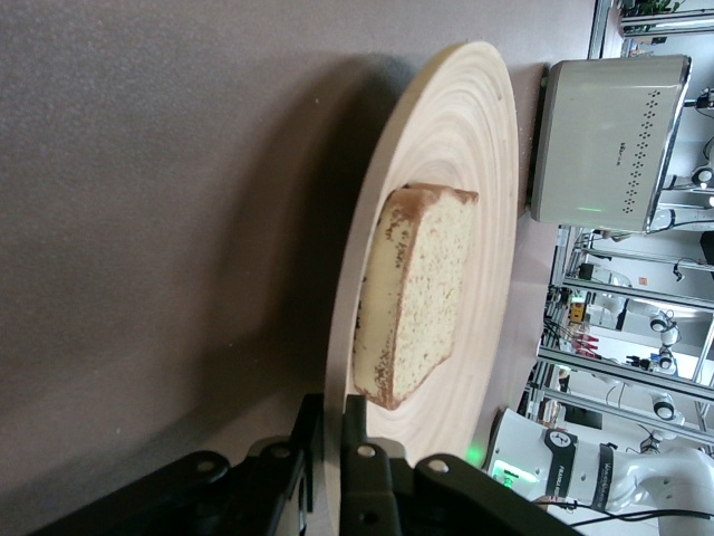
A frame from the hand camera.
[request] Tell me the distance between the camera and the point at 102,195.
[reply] approximately 107 mm
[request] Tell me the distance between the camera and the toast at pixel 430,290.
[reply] approximately 202 mm
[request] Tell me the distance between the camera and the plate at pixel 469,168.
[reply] approximately 283 mm
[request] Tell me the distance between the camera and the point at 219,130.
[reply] approximately 135 mm
